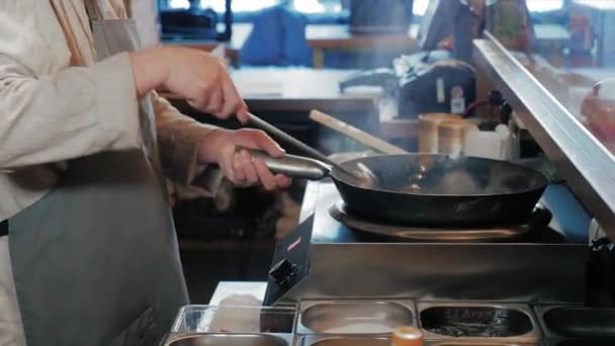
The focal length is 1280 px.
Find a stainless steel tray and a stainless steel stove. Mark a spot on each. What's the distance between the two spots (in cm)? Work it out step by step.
Stainless steel tray: pixel (354, 317), depth ≈ 170.6 cm
Stainless steel stove: pixel (425, 262), depth ≈ 170.5 cm
Gap across the image ≈ 11.9 cm
Depth gap = 170.6 − 170.5 = 0.1 cm
Distance = √(gap across the image² + depth gap²) = √(11.9² + 0.1²) = 11.9 cm
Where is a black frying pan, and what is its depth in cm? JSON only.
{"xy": [422, 185], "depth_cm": 196.5}
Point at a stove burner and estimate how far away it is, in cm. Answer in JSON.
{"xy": [442, 233], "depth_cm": 173.4}
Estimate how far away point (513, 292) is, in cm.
170.8
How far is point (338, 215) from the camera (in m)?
1.845
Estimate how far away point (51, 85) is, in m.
1.594
